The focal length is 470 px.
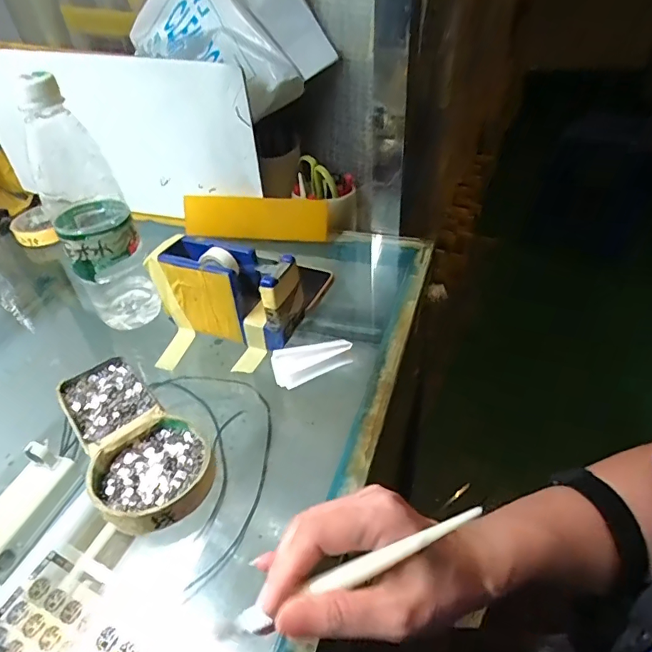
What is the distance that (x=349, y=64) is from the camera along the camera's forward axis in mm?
557

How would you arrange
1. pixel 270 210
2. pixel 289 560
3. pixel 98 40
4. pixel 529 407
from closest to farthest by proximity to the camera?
pixel 289 560, pixel 270 210, pixel 98 40, pixel 529 407

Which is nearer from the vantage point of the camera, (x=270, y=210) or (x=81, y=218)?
(x=81, y=218)

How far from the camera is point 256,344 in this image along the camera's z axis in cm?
44.1

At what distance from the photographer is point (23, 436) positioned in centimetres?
60.8

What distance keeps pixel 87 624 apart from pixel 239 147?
18.82 inches

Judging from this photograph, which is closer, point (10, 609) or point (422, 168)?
point (10, 609)

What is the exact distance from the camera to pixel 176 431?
362 mm

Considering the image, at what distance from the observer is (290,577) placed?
0.232m

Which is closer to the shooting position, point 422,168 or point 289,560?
point 289,560

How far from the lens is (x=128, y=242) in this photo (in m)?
0.431

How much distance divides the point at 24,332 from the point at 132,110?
0.413m

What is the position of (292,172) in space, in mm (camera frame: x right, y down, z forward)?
(-47, -210, 647)

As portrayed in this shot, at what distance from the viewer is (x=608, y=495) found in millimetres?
327

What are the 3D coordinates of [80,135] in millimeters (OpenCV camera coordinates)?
(-202, -157, 389)

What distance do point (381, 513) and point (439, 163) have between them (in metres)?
0.911

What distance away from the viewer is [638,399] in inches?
52.28

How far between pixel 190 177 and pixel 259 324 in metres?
0.296

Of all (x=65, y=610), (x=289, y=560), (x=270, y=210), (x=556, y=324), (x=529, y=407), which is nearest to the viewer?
(x=289, y=560)

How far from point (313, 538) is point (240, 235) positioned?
17.36 inches

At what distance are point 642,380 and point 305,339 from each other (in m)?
1.092

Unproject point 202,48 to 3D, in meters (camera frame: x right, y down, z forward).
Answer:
(-0.147, -0.329, 0.558)

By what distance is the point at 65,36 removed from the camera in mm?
756
